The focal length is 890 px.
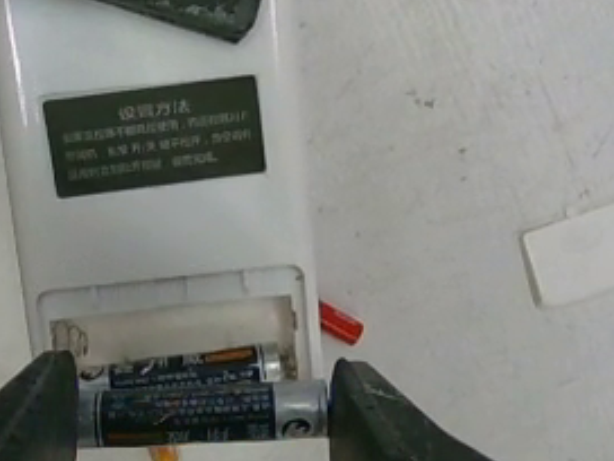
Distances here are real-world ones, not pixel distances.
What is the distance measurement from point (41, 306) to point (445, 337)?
9.63 inches

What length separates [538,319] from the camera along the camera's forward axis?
382 mm

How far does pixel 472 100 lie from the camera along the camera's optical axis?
14.46 inches

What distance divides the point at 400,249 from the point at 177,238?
8.61 inches

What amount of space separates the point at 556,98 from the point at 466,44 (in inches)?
1.76

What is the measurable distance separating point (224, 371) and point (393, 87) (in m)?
0.22

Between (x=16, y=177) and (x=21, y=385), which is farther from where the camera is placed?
(x=16, y=177)

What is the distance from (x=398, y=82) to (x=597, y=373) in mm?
152

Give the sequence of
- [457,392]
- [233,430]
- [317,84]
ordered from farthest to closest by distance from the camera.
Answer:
[457,392] → [317,84] → [233,430]

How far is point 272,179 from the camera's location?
0.16m

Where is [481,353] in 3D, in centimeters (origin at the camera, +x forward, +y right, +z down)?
(37.8, 7.2, 5.2)

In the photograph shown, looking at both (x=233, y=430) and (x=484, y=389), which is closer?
(x=233, y=430)

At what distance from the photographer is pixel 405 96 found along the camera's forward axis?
14.20 inches

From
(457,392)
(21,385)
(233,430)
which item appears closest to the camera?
(21,385)

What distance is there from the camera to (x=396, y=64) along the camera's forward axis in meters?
0.36

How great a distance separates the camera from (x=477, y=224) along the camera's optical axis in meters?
0.37

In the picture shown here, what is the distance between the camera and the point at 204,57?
15.0 cm

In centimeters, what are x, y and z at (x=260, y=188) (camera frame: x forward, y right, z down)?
(15.6, -0.8, -0.7)

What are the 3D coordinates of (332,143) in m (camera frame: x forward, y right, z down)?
(0.355, 0.010, -0.034)

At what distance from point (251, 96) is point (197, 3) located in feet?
0.06

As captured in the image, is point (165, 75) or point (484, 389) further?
point (484, 389)

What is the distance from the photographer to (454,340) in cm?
37.4

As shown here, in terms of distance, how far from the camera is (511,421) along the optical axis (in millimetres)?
384
